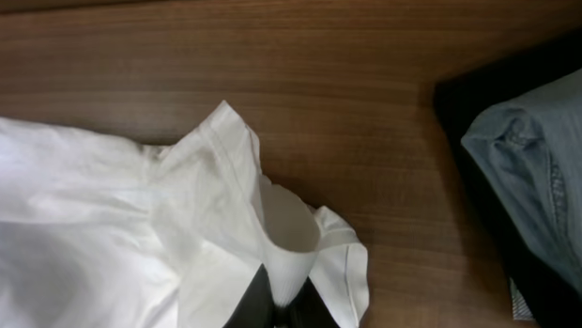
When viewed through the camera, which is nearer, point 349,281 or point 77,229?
point 349,281

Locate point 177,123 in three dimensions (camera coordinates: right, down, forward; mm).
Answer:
(-117, -42, 312)

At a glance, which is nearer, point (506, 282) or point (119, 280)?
point (506, 282)

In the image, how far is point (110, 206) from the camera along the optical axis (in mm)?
310

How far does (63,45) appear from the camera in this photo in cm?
33.9

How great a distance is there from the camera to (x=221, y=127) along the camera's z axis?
0.919ft

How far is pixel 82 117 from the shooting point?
0.331 metres

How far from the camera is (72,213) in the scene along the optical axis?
1.039 feet

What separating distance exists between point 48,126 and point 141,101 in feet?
0.374

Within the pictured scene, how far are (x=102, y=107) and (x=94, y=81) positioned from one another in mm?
32

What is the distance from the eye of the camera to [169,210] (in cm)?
29.1

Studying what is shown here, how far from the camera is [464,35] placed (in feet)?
0.890

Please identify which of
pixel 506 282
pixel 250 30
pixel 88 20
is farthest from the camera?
pixel 88 20

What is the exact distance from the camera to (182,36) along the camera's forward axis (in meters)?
0.315

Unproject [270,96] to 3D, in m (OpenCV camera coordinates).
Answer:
(-0.020, -0.066, 0.298)

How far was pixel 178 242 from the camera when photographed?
288mm

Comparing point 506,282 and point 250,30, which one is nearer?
point 506,282

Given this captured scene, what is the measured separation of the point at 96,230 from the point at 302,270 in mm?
319

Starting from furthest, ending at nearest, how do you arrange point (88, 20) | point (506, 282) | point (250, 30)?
point (88, 20)
point (250, 30)
point (506, 282)

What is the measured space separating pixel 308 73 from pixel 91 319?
33.3 centimetres

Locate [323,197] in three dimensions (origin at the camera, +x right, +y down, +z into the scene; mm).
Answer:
(30, 32, 286)

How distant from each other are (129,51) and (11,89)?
157 mm

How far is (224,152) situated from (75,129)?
0.598 feet
